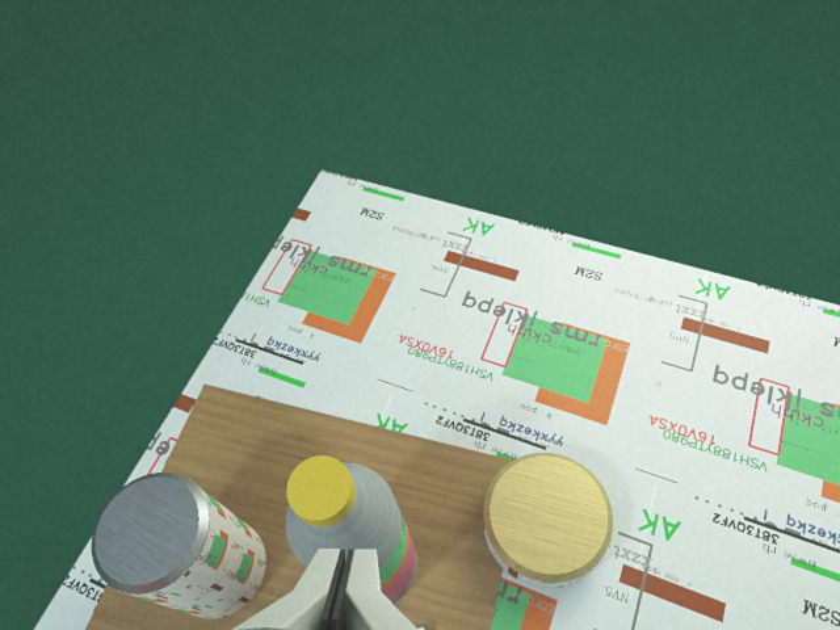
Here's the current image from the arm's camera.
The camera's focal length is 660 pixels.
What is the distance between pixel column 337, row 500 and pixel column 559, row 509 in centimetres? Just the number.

19.4

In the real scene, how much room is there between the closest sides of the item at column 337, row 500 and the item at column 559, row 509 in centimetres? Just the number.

4.9

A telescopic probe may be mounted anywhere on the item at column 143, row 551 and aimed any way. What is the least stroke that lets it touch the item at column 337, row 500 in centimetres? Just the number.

4.6

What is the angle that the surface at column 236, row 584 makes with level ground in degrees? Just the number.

90

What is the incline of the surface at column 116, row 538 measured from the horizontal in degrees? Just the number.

0

